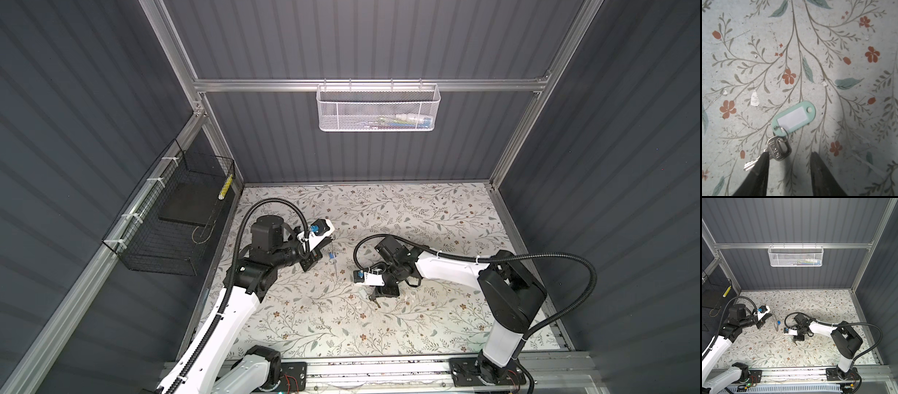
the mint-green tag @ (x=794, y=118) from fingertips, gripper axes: right 0.6 centimetres / up 1.4 centimetres / forward 3.4 centimetres
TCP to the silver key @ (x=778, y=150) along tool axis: 1.9 centimetres
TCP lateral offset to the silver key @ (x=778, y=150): left 1.2 centimetres
